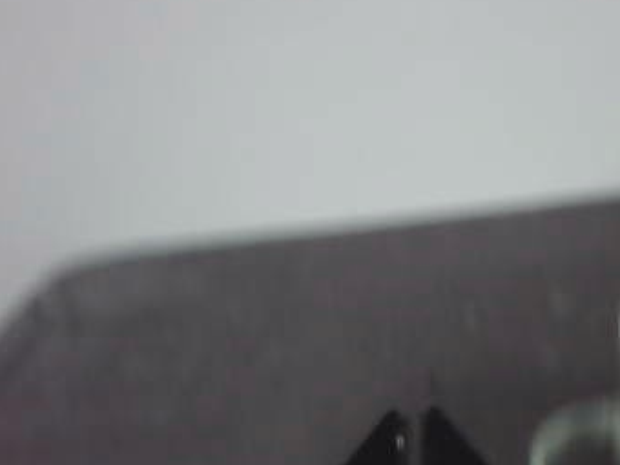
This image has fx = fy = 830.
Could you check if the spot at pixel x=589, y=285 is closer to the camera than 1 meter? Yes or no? yes
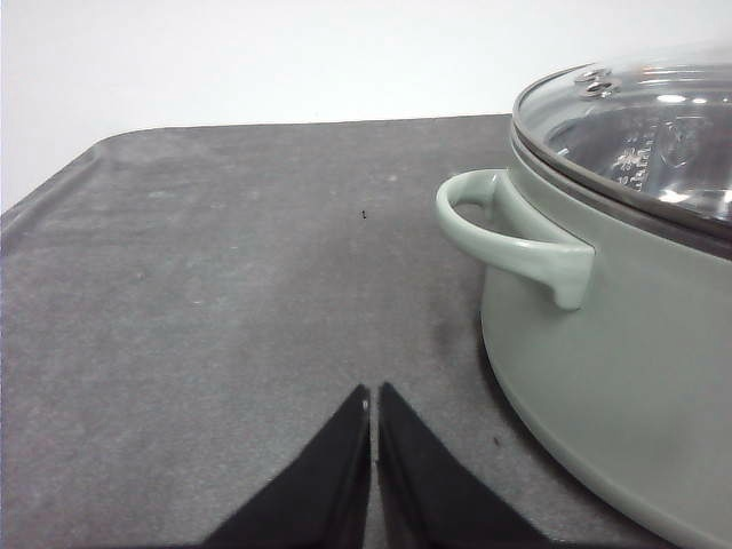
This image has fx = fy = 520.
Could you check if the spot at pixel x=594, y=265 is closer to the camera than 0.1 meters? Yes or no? no
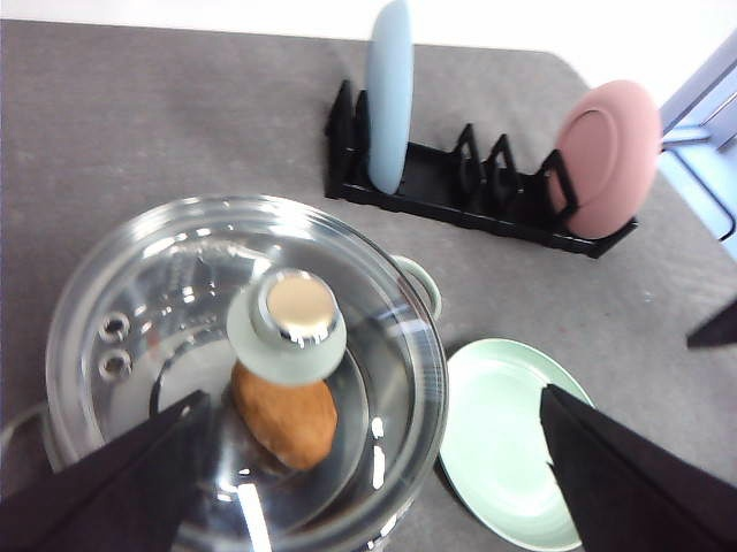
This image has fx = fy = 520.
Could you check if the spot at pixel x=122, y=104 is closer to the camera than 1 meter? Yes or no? yes
